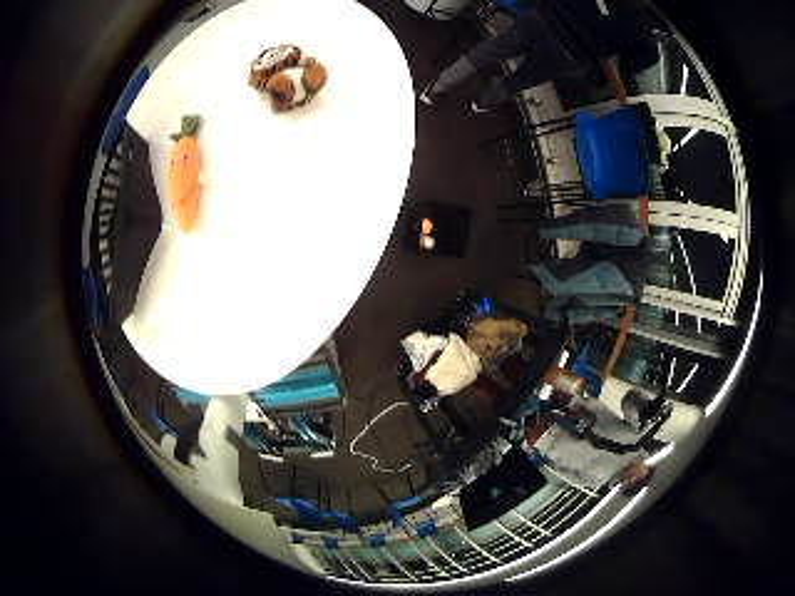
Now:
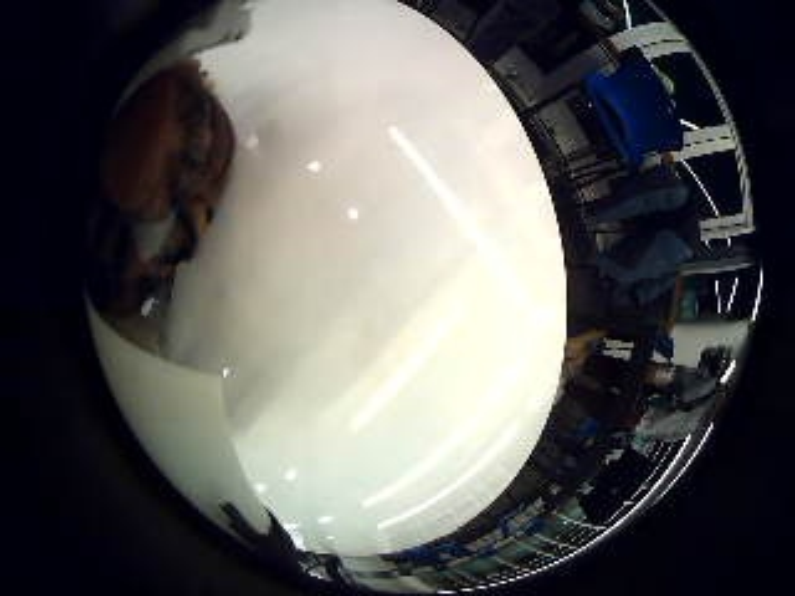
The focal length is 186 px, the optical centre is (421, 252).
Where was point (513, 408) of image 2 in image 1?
[362, 197]
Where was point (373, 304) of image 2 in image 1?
[333, 130]
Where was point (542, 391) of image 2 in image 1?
[381, 206]
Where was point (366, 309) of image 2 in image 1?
[331, 130]
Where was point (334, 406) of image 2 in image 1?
[309, 150]
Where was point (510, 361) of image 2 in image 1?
[365, 171]
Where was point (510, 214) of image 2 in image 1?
[383, 128]
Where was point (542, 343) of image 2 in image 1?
[384, 177]
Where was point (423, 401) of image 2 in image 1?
[331, 162]
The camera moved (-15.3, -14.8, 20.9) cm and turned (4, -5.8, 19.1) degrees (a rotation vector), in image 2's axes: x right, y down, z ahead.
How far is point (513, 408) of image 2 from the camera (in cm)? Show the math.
Same point in image 1: (362, 197)
Lens distortion: too large to triangulate
Depth by eye ≈ 9.8 cm
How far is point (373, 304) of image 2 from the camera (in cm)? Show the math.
Same point in image 1: (333, 130)
Lens distortion: too large to triangulate
Depth by eye ≈ 7.2 cm
